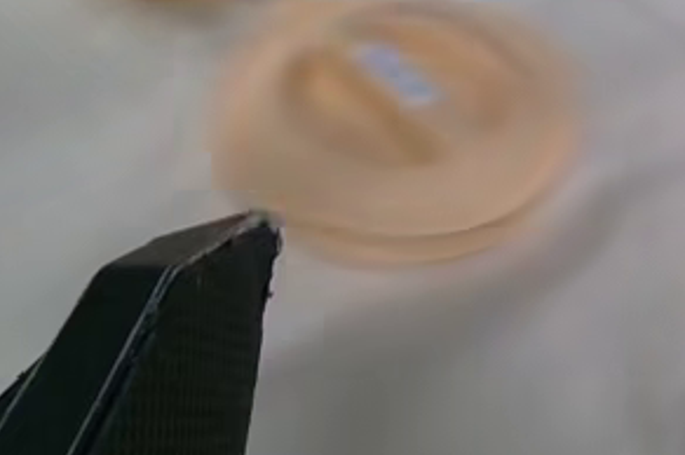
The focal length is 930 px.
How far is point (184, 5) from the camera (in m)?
0.384
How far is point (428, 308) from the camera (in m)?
0.297
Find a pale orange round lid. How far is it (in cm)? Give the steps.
Location: (392, 118)
Endpoints: (217, 117), (576, 138)
Size in pixels = √((576 − 217)² + (138 − 117)²) = 360 px
Actual size ≈ 12.7 cm
Distance = focal length × actual size / size in pixels = 930 × 12.7 / 360 = 32.8 cm
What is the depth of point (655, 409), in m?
0.281
